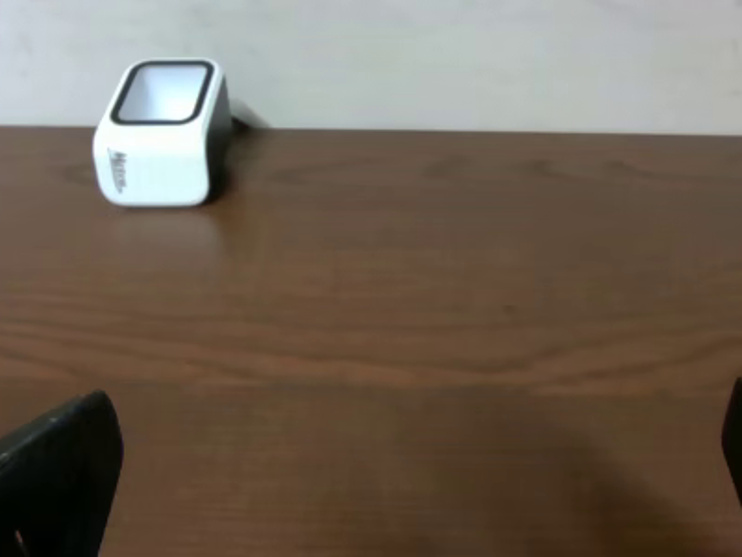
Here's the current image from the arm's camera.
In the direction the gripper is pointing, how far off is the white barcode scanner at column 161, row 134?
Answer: 36.8cm.
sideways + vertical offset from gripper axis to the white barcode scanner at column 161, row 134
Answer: Left 19.2cm, down 5.7cm.
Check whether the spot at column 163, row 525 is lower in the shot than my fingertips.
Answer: Yes.
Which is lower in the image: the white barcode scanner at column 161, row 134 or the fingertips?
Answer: The fingertips.
